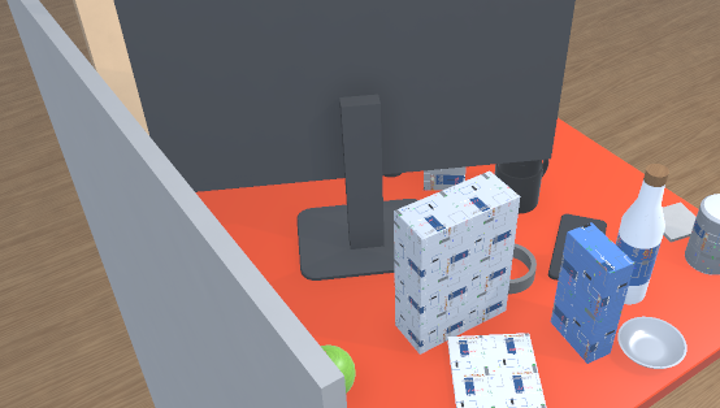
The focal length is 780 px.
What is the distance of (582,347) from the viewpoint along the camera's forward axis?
3.529 ft

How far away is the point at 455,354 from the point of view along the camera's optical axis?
1090 millimetres

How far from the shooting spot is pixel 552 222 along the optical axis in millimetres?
1308

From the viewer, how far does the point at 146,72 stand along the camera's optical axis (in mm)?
1057

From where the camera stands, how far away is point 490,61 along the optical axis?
1.099m

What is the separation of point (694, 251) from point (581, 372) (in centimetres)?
29.3

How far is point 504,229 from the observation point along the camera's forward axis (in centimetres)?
104.2

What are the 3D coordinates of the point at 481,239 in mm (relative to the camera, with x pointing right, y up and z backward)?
(160, -47, -1027)

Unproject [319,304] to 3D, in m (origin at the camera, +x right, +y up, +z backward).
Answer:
(-0.062, -0.153, -1.188)

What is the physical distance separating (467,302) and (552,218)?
306mm

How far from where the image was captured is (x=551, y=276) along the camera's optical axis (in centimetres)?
120.3

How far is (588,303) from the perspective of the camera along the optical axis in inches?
40.52

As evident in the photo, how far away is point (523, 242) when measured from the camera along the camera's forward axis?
4.182 ft

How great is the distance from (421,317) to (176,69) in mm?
466

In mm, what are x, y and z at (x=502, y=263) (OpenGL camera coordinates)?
(199, -83, -1084)
